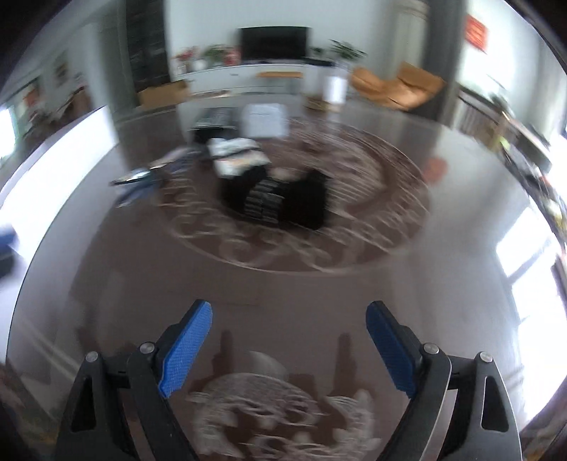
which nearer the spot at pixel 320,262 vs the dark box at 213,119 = The spot at pixel 320,262
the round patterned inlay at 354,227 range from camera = 20cm
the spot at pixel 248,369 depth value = 12cm
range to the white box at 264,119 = 29cm
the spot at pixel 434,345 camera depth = 7cm
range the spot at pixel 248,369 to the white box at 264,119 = 32cm
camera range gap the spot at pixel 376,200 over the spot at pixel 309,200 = 5cm
